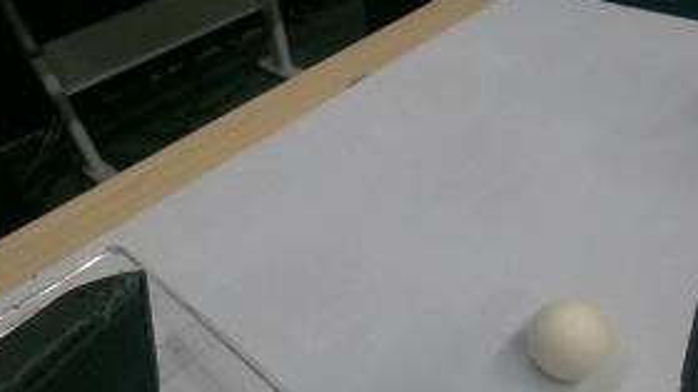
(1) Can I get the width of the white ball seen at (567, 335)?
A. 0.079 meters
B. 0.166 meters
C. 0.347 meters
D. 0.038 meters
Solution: D. 0.038 meters
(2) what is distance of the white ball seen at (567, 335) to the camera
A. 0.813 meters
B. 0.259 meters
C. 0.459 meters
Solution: B. 0.259 meters
